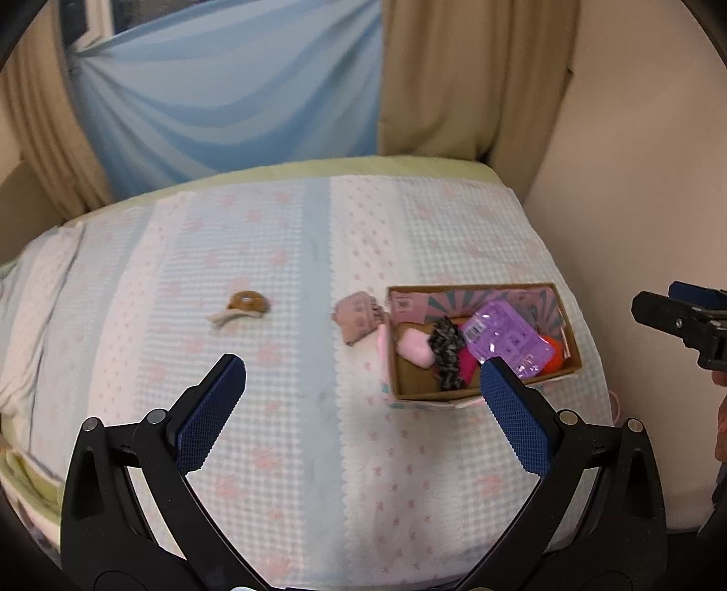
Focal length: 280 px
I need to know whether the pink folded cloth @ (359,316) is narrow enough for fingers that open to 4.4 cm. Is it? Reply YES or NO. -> NO.
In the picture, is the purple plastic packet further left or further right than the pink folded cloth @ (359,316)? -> Right.
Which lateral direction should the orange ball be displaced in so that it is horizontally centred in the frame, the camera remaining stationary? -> Left.
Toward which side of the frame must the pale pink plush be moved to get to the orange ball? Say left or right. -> Right.
